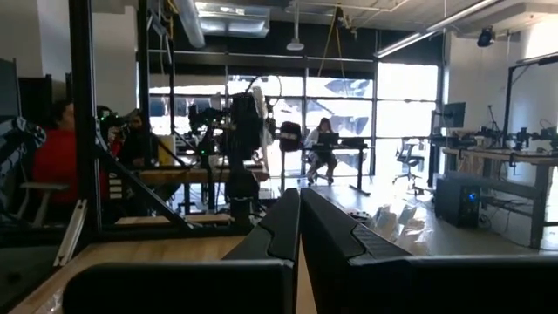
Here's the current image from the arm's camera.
closest between the spot at pixel (127, 211) and the spot at pixel (428, 60): spot at pixel (127, 211)
depth of the spot at pixel (513, 204) (metres): 2.8
the spot at pixel (310, 88) z distance from camera (metres): 4.7
the spot at pixel (455, 228) compared to the spot at pixel (61, 40), nearer: spot at pixel (455, 228)
3D distance between the spot at pixel (513, 204) and the spot at pixel (61, 40) (metres): 5.4
the spot at pixel (310, 88) distance from the spot at pixel (241, 243) (metres): 4.8
